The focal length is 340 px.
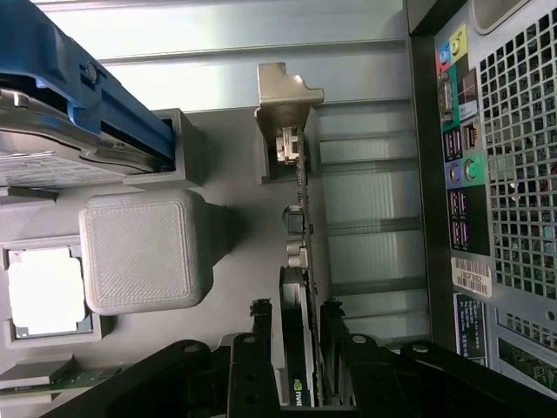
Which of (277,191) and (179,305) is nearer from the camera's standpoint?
(179,305)

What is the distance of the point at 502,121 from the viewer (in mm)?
157

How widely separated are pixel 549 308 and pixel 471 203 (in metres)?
0.065

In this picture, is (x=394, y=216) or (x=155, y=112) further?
(x=394, y=216)

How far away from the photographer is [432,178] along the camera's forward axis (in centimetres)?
21.0

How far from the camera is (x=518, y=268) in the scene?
0.508 feet

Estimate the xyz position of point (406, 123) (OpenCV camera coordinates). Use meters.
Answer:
(0.085, -0.059, 0.224)

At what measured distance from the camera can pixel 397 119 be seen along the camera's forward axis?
0.224 m

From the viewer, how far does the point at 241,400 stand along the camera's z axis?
2.94 inches

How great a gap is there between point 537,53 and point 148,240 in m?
0.160

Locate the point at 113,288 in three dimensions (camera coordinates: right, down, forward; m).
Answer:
(-0.038, 0.017, 0.078)

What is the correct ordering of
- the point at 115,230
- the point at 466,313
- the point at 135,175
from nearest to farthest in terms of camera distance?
1. the point at 115,230
2. the point at 135,175
3. the point at 466,313

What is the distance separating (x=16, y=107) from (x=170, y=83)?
0.157m

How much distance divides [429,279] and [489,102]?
107 millimetres

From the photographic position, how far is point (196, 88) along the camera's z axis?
22.4cm

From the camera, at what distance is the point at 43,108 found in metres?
0.083

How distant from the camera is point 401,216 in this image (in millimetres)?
225

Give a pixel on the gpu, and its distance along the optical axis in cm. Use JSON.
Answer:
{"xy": [300, 218], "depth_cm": 15.0}
